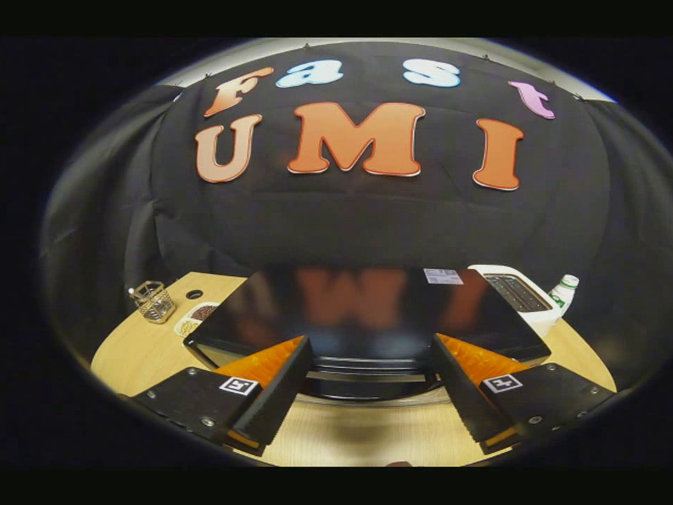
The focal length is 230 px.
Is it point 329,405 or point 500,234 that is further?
point 500,234

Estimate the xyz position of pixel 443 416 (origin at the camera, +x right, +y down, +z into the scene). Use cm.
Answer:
(13.5, 26.0, 21.0)

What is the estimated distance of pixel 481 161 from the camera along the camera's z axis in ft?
1.765

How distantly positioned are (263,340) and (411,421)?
23.6 cm

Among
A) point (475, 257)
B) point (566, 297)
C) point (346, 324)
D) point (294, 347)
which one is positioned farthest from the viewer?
point (475, 257)

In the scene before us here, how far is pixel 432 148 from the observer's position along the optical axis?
564 millimetres

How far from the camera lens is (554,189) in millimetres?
487

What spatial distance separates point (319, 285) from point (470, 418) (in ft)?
0.761

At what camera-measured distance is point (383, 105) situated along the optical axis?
1.775 feet

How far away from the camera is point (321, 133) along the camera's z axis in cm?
61.8

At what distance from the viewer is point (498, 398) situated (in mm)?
51

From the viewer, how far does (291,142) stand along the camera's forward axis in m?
0.651

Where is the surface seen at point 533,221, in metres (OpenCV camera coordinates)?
(0.646, -0.129, 0.553)

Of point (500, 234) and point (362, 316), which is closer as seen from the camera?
point (362, 316)

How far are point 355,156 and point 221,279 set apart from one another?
0.618 metres

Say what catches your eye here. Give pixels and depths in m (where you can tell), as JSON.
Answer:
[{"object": "white toaster", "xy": [520, 291], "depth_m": 0.323}, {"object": "pale wood-grain desk", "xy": [127, 358]}, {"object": "glossy black toaster oven", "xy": [366, 315], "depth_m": 0.214}]

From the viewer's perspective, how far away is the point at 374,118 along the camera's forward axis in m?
0.565

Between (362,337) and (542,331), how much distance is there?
0.311m
